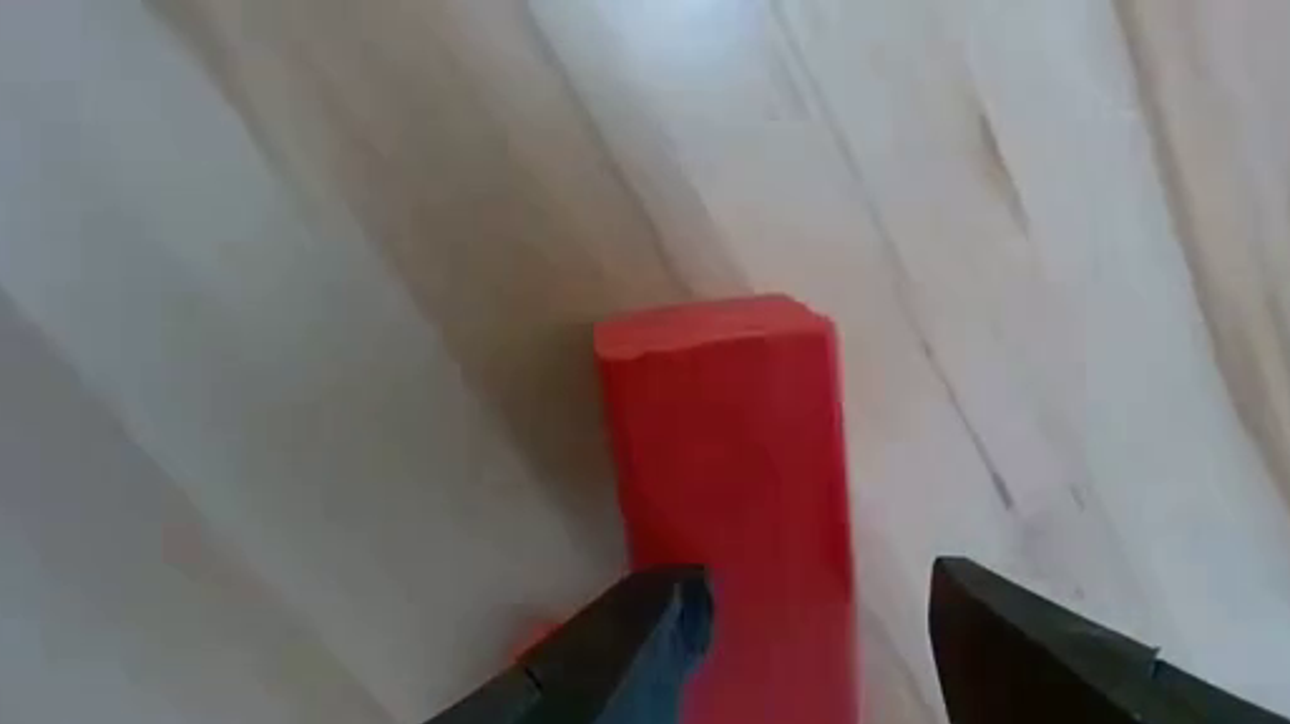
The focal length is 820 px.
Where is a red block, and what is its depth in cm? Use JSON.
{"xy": [720, 390], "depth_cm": 9.8}
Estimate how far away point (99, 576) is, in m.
0.120
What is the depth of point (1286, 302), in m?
0.139
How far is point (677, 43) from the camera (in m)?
0.110
